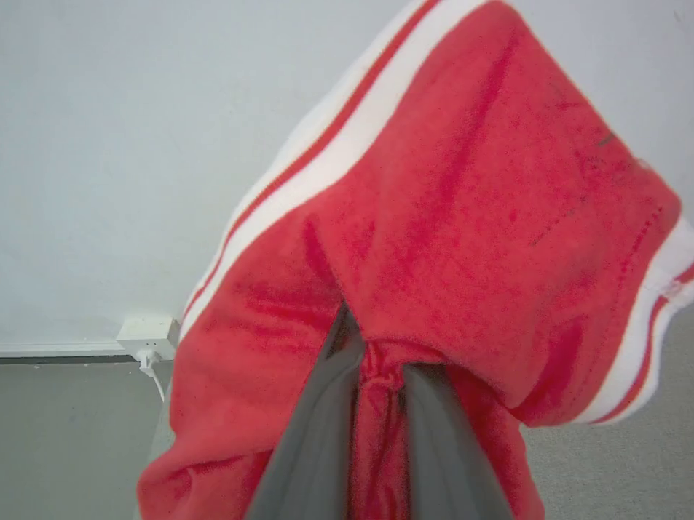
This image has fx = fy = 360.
**Measure the spot at pixel (x=62, y=158) to the pale wall @ (x=74, y=145), straight line.**
1.4 inches

**Tell me the distance between the camera and the pale wall @ (x=74, y=145).**
18.4 inches

**is the spot at pixel (x=30, y=59) behind the spot at pixel (x=62, y=158) depth-wise
Write 1 for yes and 0 for no.**
0

**What is the distance between the camera and the spot at pixel (x=621, y=470)?**
12.9 inches

